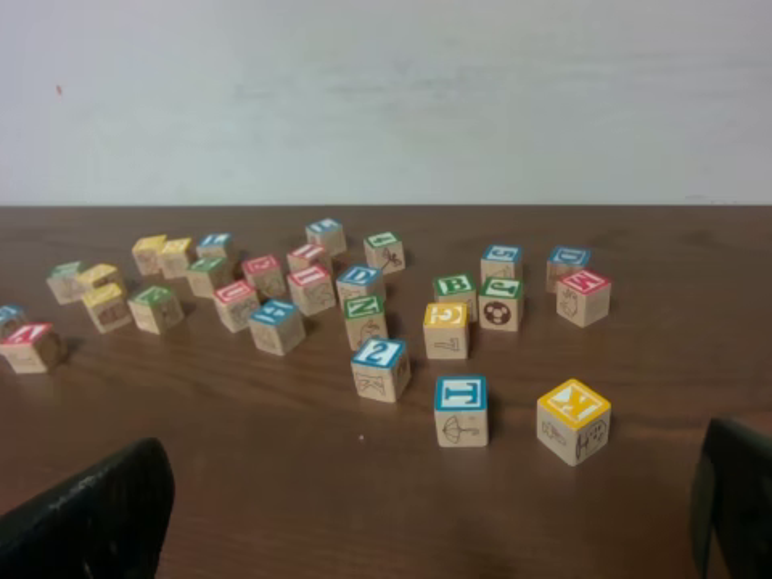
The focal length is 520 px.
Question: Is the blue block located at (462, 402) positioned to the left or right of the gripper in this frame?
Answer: right

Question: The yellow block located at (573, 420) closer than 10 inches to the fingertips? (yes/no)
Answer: Yes

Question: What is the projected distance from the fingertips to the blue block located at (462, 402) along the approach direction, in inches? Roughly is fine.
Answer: 7

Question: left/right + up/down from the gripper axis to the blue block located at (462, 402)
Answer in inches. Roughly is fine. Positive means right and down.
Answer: [1, 5]

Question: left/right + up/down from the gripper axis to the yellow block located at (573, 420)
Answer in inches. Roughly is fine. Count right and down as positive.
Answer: [3, 4]

